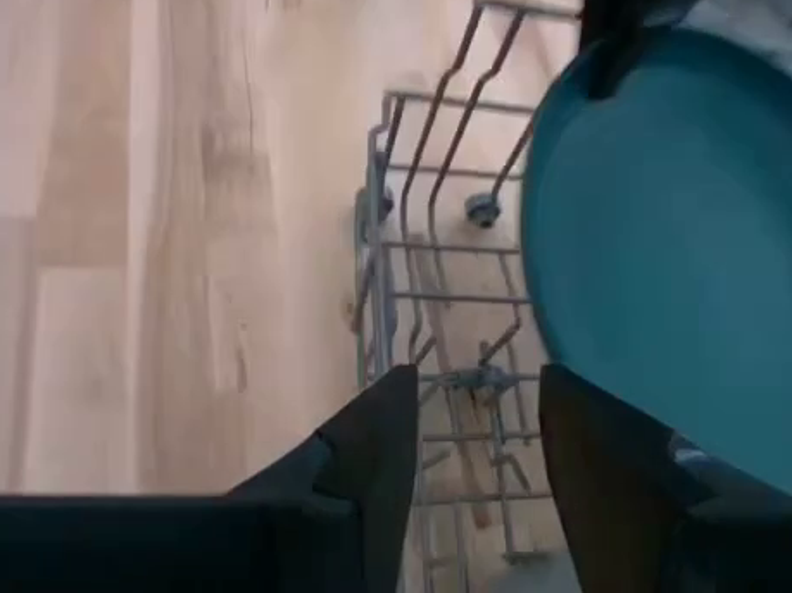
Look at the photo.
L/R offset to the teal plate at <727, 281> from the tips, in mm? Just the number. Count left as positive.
-105
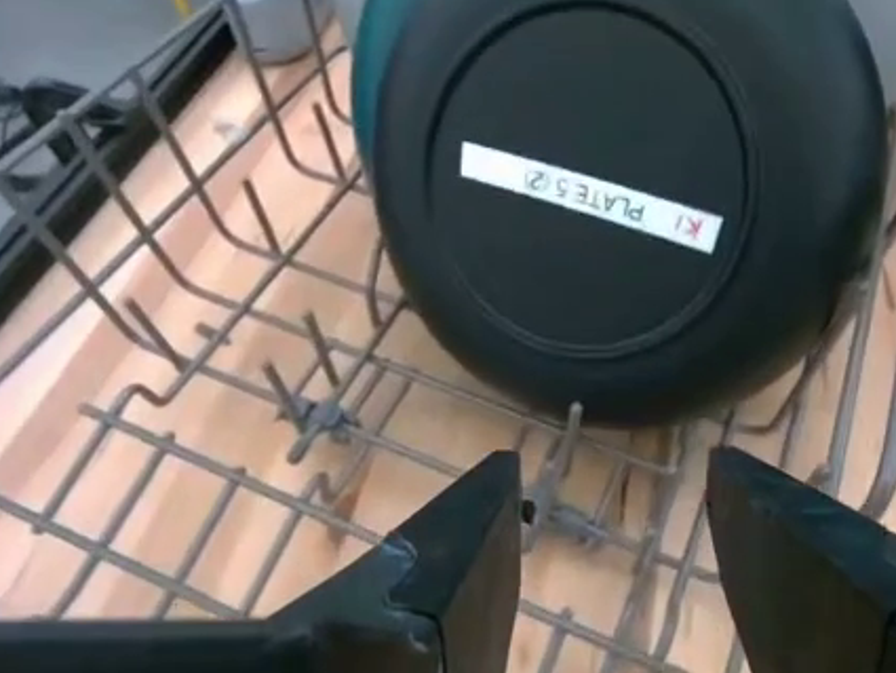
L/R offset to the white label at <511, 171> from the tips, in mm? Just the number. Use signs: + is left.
25
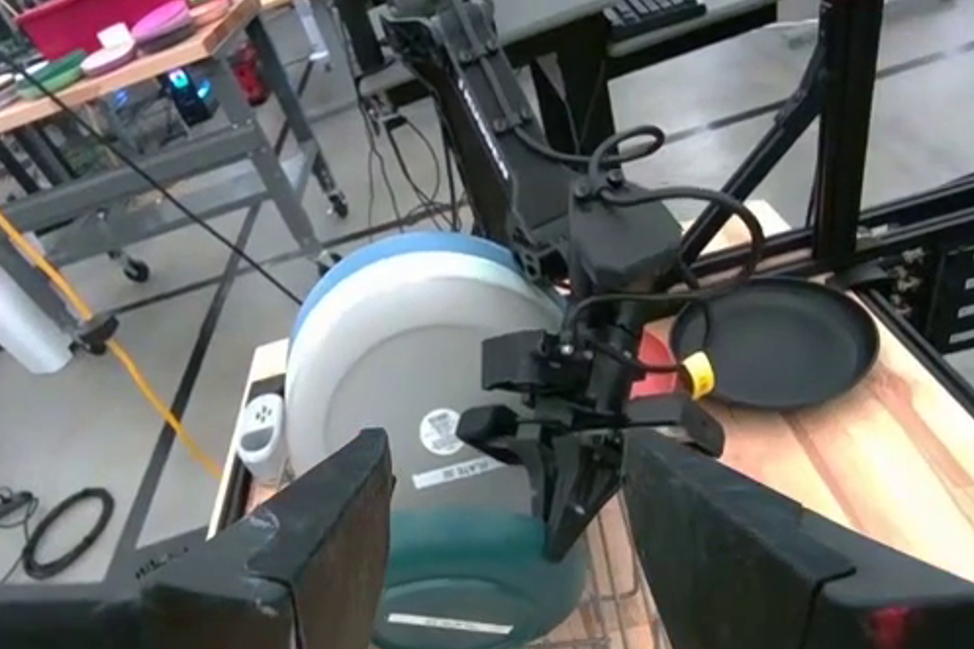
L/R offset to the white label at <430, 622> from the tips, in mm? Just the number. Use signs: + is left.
27
